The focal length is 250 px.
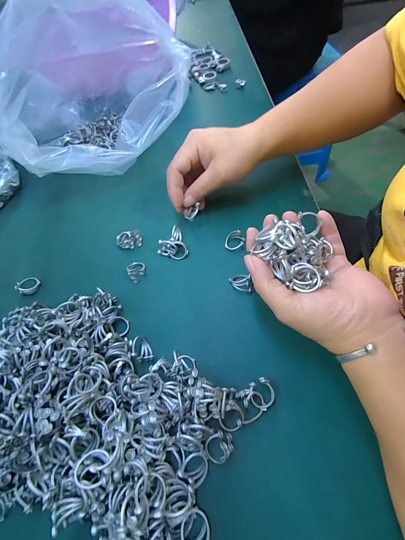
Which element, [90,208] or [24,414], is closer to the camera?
[24,414]

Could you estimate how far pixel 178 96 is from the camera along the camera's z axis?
30.4cm

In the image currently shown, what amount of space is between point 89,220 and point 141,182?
92mm

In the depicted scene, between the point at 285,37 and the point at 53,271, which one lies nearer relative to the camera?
the point at 53,271

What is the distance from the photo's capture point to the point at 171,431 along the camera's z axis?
198 millimetres

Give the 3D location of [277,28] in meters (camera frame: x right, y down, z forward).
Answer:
(0.213, -0.691, 0.708)

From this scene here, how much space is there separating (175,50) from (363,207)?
1.179m

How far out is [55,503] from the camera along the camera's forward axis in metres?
0.165

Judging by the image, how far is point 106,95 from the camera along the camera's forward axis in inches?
15.89

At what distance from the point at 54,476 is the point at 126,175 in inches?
13.57

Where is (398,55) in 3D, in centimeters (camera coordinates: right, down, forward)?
(18.4, -20.2, 23.4)

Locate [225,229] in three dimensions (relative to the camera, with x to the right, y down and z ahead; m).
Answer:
(0.028, -0.050, 0.305)

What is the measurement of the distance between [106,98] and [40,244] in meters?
0.264

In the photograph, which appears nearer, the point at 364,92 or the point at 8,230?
the point at 364,92

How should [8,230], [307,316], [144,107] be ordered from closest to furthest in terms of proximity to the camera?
1. [307,316]
2. [144,107]
3. [8,230]

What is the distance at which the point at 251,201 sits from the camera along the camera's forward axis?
1.080ft

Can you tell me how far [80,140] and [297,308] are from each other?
1.351ft

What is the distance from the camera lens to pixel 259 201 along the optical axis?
327 mm

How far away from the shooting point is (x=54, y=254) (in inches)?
12.84

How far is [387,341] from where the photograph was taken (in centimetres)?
16.5

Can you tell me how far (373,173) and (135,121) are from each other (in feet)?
3.996

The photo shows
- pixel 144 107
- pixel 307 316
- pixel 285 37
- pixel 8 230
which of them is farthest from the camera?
pixel 285 37

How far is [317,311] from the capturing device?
0.178 meters
